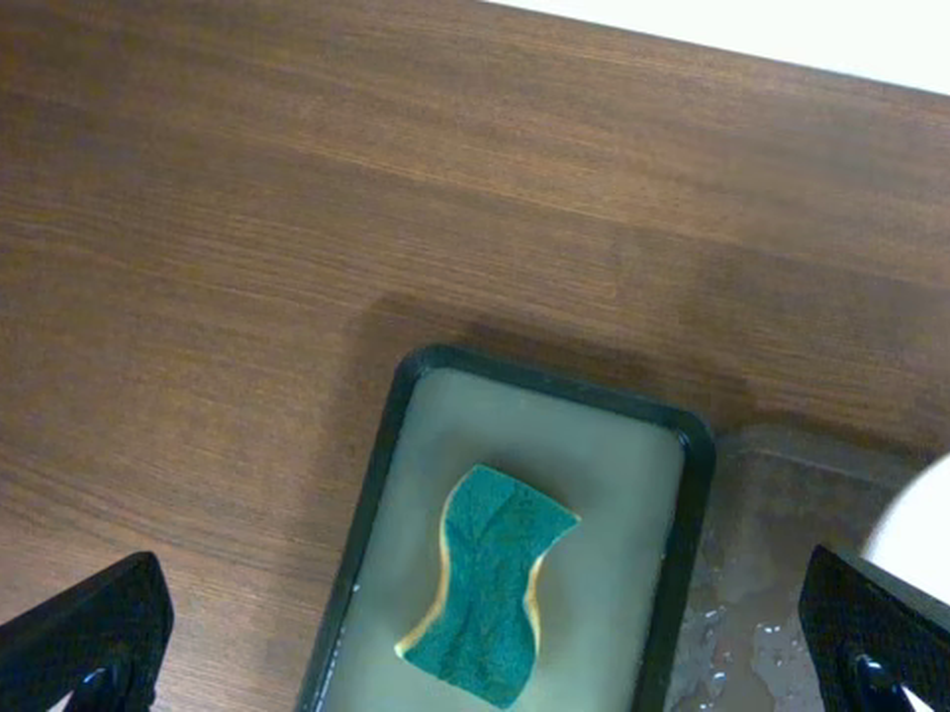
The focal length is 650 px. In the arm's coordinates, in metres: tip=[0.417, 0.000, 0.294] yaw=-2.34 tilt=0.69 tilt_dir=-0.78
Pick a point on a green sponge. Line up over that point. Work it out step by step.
Green sponge: pixel (474, 643)
Going straight down, the gripper lands at: (483, 527)
Offset right in the picture ≈ -0.005 m
Offset up in the picture ≈ -0.061 m
Picture right, in the arm's axes = (cos(yaw), sin(yaw)) = (cos(-2.34), sin(-2.34)) = (-0.696, -0.718)
Picture up, in the arm's axes = (-sin(yaw), cos(yaw)) = (0.718, -0.696)
Move = offset right × picture right + offset up × picture up = -0.005 × (-0.696, -0.718) + (-0.061) × (0.718, -0.696) = (-0.040, 0.046) m
New position = tip + move = (0.417, 0.000) + (-0.040, 0.046) = (0.377, 0.046) m
Distance to move = √((-0.040)² + 0.046²) = 0.061 m
Lined up already (within 0.02 m)? 0.061 ≥ 0.02, so no
